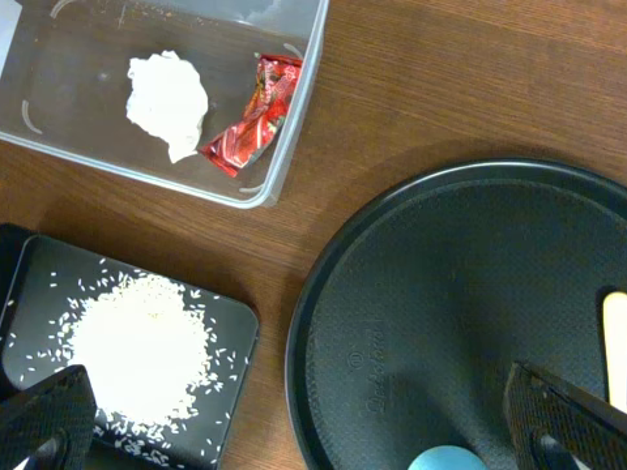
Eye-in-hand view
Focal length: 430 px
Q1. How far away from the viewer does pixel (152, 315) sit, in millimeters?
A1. 397 millimeters

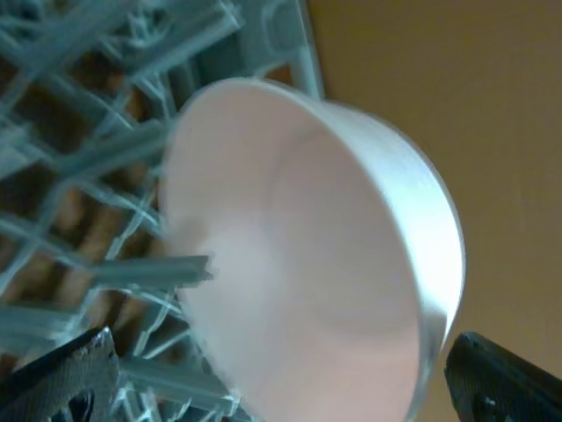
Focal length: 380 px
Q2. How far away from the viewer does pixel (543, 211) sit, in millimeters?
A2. 372 millimeters

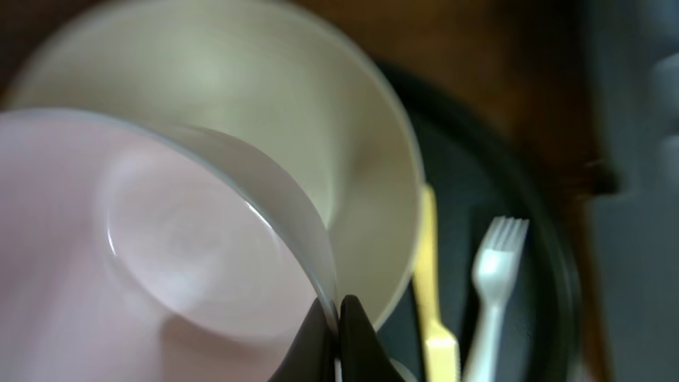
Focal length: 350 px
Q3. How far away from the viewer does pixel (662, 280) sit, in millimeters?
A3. 199 millimeters

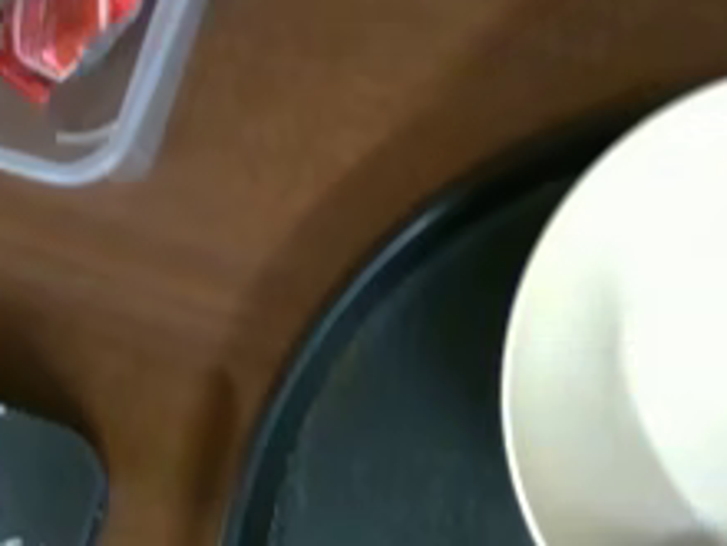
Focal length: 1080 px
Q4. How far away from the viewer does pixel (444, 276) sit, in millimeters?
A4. 384 millimeters

